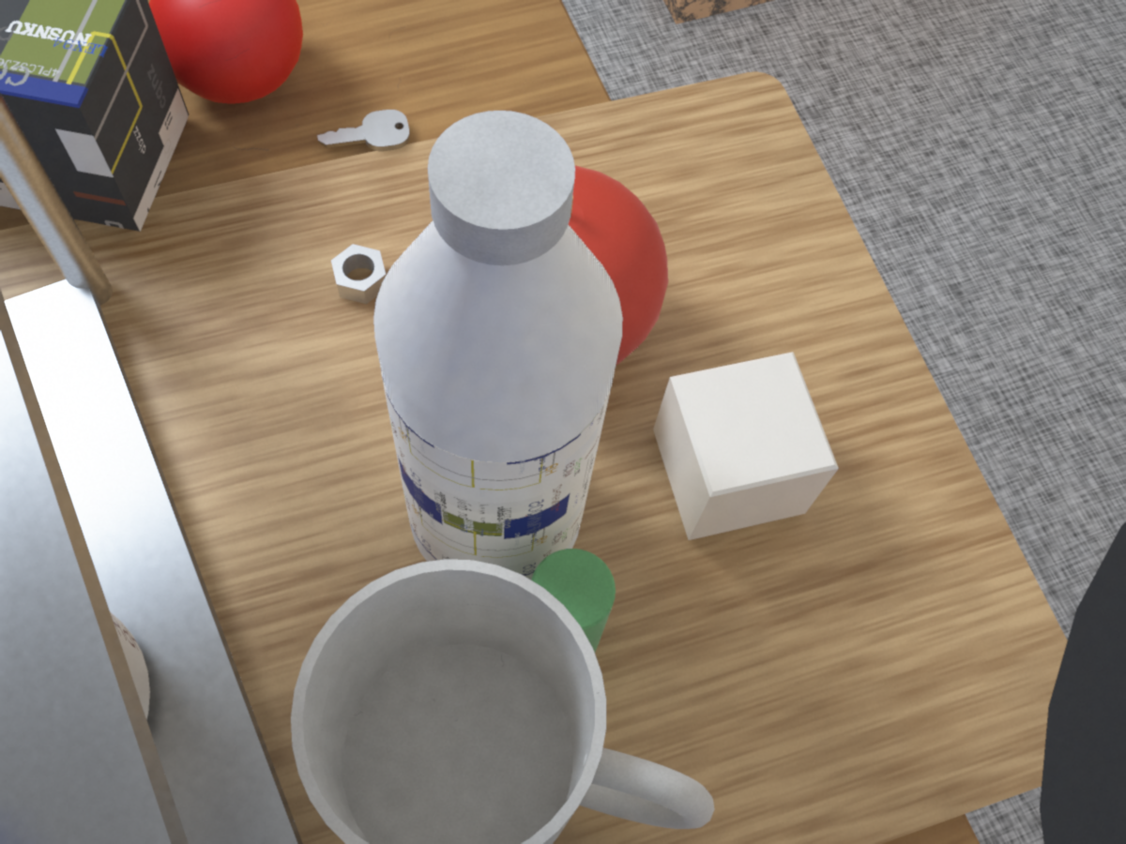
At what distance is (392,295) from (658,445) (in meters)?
0.175

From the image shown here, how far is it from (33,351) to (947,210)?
1.470 metres

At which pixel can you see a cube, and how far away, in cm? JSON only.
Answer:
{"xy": [742, 444], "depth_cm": 36.9}

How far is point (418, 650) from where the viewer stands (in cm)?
37.2

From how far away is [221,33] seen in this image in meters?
0.431

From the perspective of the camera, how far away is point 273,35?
1.447 feet

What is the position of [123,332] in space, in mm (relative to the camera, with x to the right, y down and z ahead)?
(-169, -34, 424)

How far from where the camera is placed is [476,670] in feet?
1.223

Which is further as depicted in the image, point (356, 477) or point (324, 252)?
point (324, 252)

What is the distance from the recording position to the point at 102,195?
424 mm

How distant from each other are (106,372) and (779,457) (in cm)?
24.3

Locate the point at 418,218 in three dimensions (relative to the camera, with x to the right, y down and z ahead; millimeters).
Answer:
(-59, -84, 455)

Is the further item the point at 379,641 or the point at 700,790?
the point at 379,641

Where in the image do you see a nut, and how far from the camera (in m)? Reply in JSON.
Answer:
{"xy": [355, 262], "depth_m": 0.438}

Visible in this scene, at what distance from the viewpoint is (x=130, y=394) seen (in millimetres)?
405

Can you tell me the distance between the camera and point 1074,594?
1.384m

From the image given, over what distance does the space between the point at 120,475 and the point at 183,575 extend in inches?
1.75

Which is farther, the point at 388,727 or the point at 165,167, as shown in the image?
the point at 165,167

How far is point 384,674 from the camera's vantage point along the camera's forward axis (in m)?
0.370
